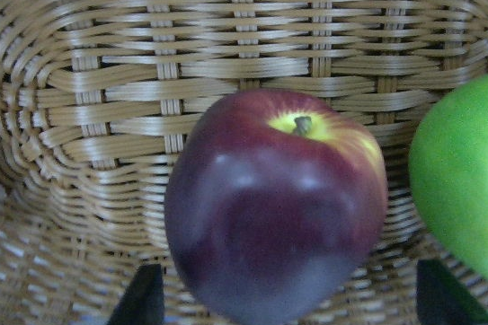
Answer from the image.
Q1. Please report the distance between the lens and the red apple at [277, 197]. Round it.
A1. It's about 12cm away.

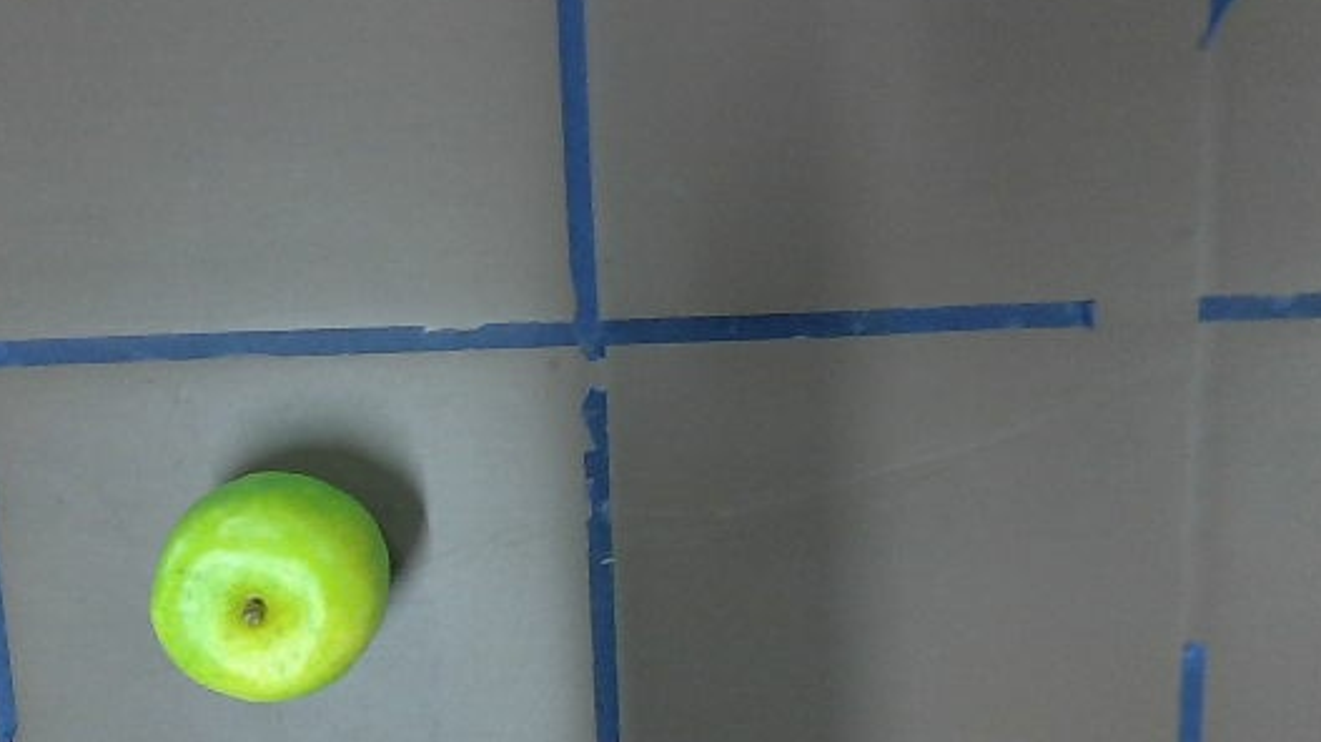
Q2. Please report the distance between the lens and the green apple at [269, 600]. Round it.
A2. It's about 39cm away.

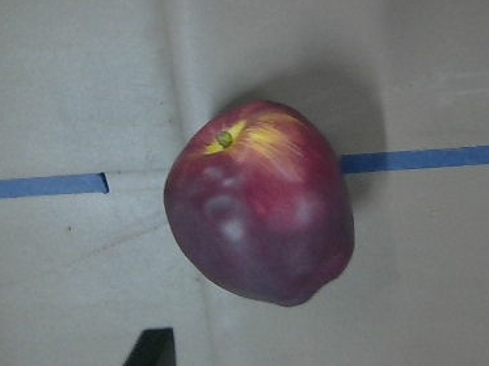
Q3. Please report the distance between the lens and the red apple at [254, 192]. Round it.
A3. It's about 23cm away.

